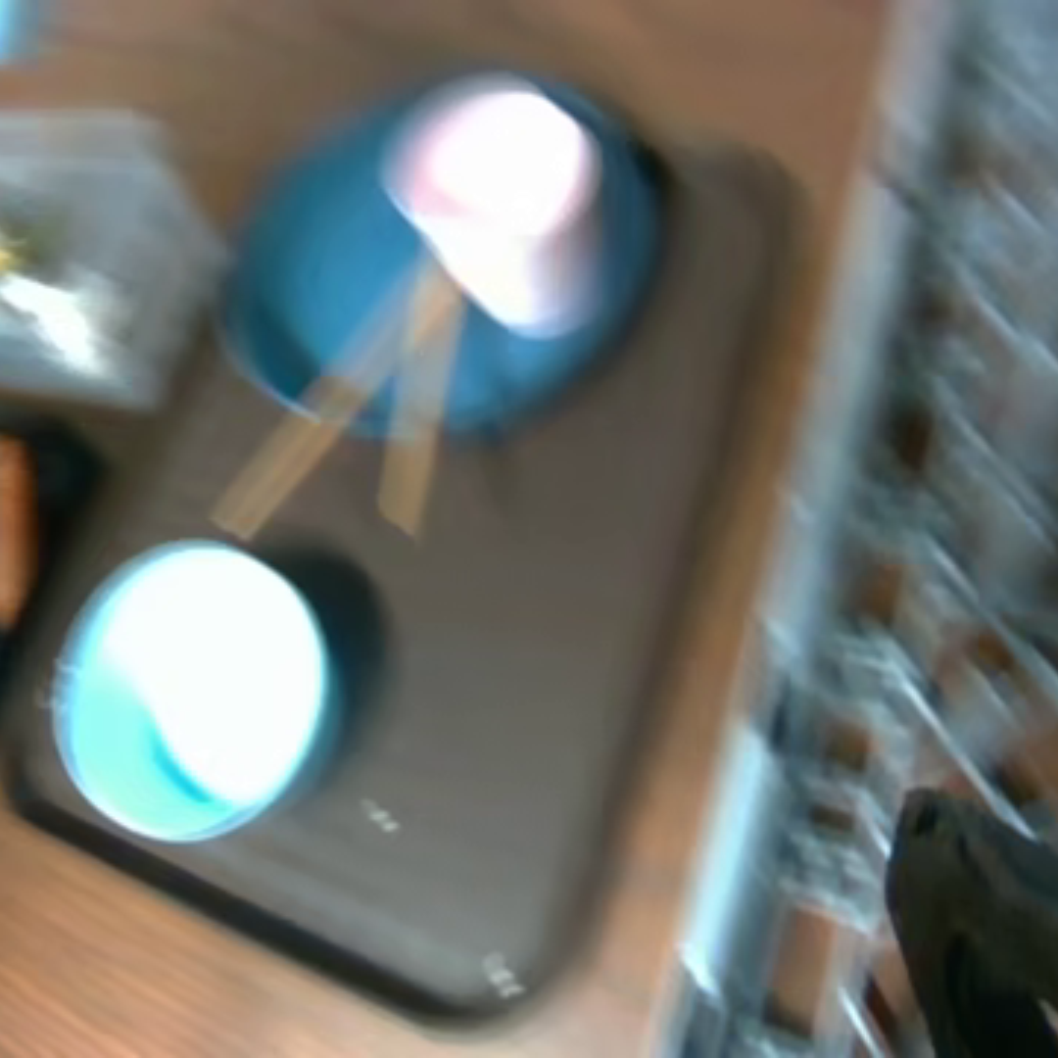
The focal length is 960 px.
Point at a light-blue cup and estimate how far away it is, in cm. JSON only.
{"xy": [195, 677], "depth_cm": 44.7}
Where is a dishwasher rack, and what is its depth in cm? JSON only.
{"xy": [1056, 606], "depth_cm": 32.6}
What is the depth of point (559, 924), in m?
0.356
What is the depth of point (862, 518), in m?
0.356
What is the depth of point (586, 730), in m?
0.379
